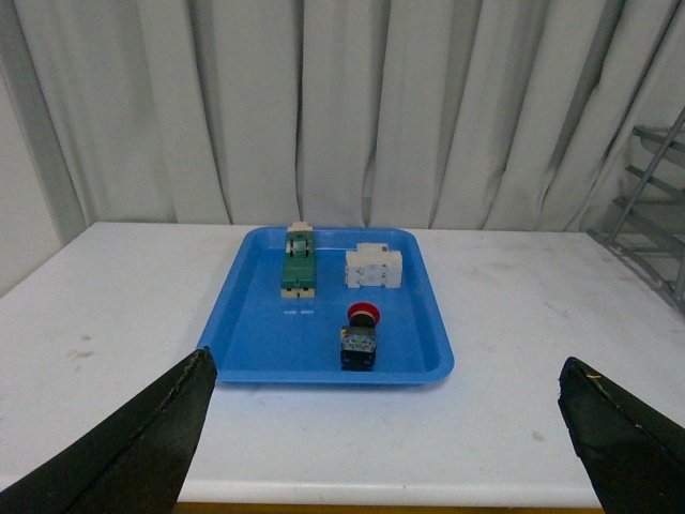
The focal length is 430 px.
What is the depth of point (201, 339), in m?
0.448
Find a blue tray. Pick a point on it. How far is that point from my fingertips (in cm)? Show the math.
Where the fingertips would meet: pixel (379, 353), depth ≈ 10.2 cm
Blue tray: pixel (268, 337), depth ≈ 49.8 cm
Forward = object depth − fingertip depth = 49.8 − 10.2 = 39.6 cm
Right of the fingertips ≈ -9.5 cm
Down from the fingertips ≈ 6.5 cm
Straight-line distance = √(forward² + right² + down²) = √(39.6² + (-9.5)² + 6.5²) = 41.2 cm
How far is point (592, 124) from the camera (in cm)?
62.6
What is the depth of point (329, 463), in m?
0.363
